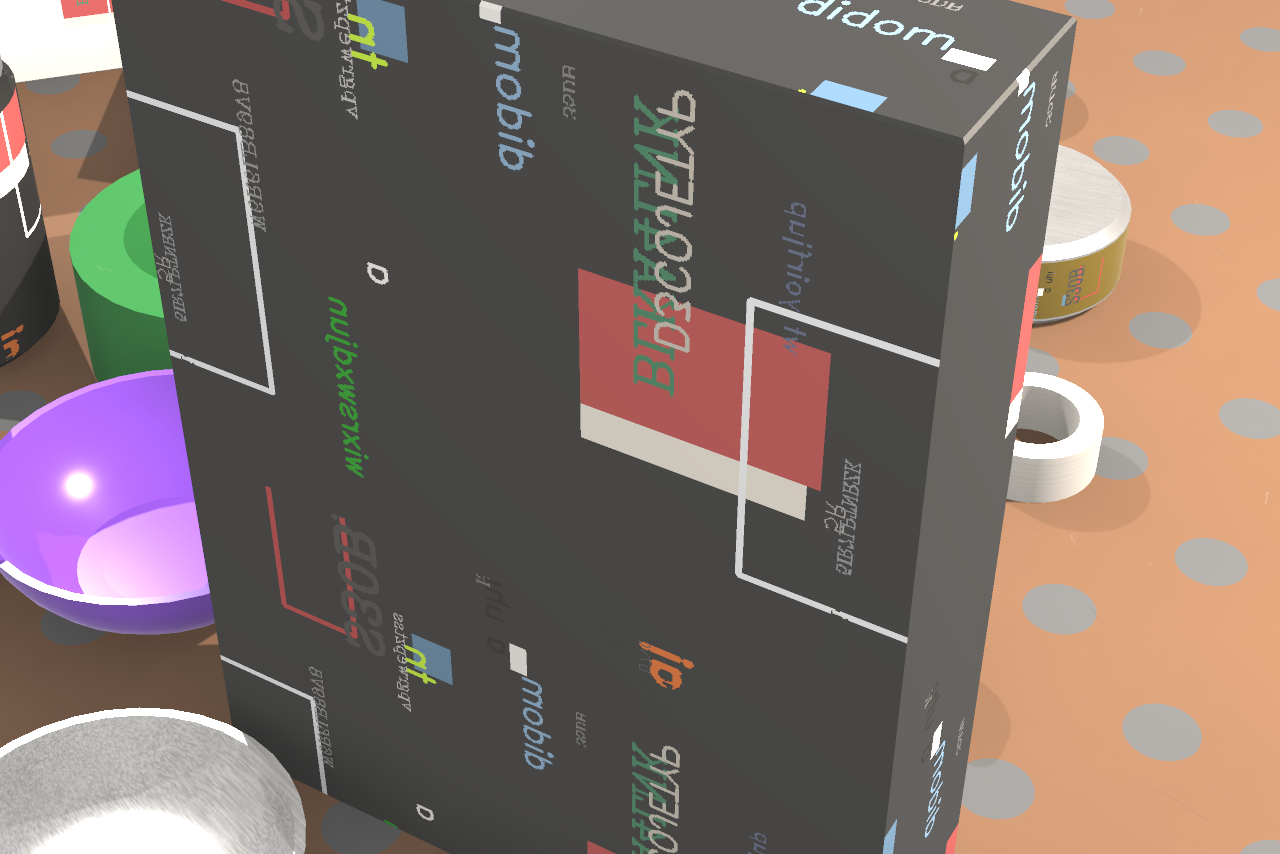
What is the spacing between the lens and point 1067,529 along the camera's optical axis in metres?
0.702

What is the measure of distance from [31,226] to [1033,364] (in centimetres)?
36.3

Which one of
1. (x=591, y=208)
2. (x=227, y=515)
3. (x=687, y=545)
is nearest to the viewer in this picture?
(x=591, y=208)

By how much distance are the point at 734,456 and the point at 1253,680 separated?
0.886 feet

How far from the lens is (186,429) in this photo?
54.6cm

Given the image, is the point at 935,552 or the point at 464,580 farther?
the point at 464,580

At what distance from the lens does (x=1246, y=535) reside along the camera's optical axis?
70.0 cm

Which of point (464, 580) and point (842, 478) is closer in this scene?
point (842, 478)

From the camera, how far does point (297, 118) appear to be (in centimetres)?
46.1

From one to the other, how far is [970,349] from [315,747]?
0.850ft

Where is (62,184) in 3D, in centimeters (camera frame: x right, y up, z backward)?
(-23.6, 9.9, -86.6)

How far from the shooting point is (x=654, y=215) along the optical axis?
0.423 m

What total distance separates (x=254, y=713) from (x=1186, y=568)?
11.85 inches

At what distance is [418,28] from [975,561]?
173mm

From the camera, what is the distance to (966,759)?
1.781ft

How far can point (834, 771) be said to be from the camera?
48.8 centimetres

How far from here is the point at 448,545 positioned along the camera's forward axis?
20.32 inches

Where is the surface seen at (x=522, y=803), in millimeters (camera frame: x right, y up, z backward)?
(-31, -100, -561)

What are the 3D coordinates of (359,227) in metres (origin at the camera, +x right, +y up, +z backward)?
(-0.062, 0.044, -0.470)

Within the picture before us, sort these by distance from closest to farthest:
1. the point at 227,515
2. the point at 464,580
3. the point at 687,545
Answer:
the point at 687,545 → the point at 464,580 → the point at 227,515

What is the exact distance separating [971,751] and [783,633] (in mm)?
174

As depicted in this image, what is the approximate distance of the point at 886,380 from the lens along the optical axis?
16.35 inches
